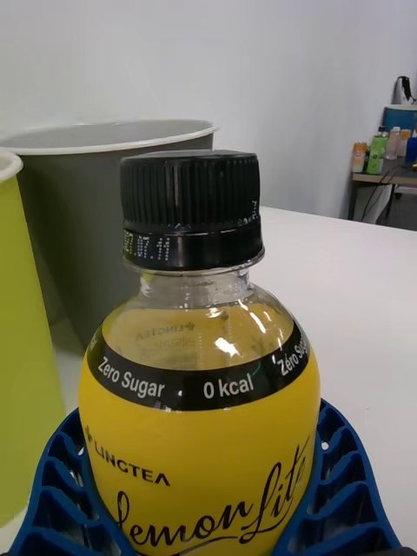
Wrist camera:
Q1. How far does pixel x=355, y=304 lie from the point of view of this shot? Roughly is fine. Tell me briefly.
A1. Roughly 0.45 m.

Q2. Which of pixel x=223, y=136 and pixel x=36, y=200 is the camera farther from? Tell me briefly.
A2. Pixel x=223, y=136 sits farther back.

Q3. From the camera, how far is pixel x=361, y=159? Roughly is fine. Tell me briefly.
A3. 1.58 m.

Q4. Depth to pixel x=289, y=63, please. Roughly is fine. Tell me briefly.
A4. Close to 0.80 m.

Q5. What's the distance to pixel x=115, y=8 from the camera position? Roughly is fine. Tell me briefly.
A5. About 0.40 m.

Q6. Quick sanity check: pixel x=403, y=16 more than 3 m out from the camera?
A6. no

Q7. Tell me how far it is between pixel x=289, y=63 and pixel x=355, y=304. Roughly is fine. Tell me briefly.
A7. That's roughly 0.64 m.

